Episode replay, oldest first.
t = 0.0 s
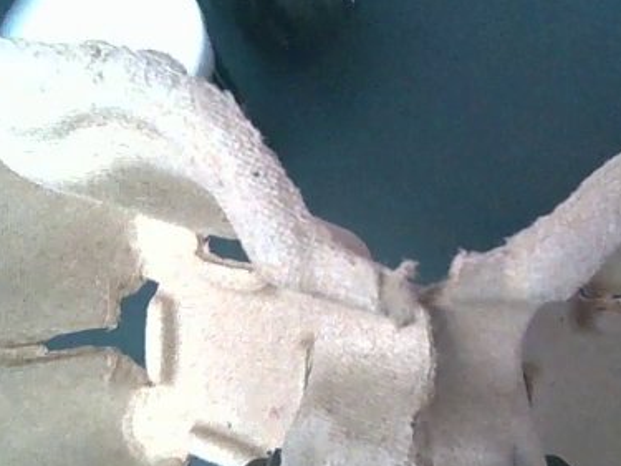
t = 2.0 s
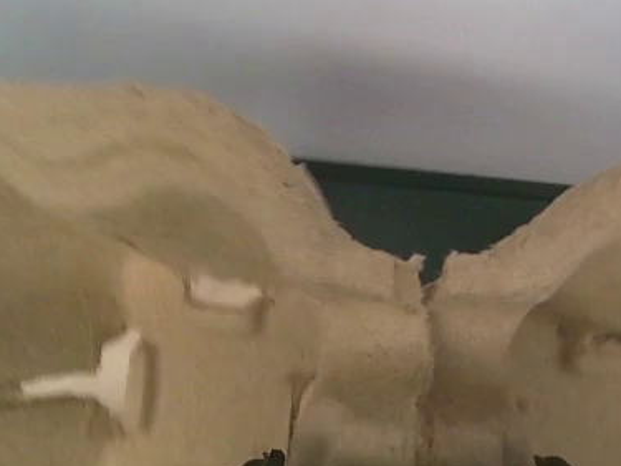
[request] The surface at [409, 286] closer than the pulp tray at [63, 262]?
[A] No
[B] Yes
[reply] B
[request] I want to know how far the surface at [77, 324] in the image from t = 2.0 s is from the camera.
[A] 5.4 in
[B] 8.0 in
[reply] A
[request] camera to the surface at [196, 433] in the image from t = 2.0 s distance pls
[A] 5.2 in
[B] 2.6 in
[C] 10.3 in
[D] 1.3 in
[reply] A
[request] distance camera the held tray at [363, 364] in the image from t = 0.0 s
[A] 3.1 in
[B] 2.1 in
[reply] A
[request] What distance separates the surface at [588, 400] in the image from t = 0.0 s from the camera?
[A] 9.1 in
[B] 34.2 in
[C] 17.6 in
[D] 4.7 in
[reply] D
